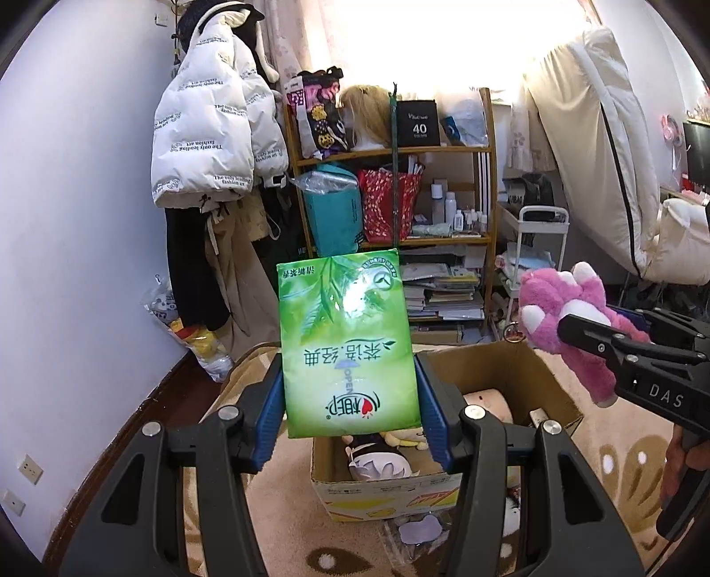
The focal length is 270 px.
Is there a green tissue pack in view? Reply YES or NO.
YES
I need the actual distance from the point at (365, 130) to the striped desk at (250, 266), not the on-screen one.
no striped desk visible
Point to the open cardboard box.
(555, 386)
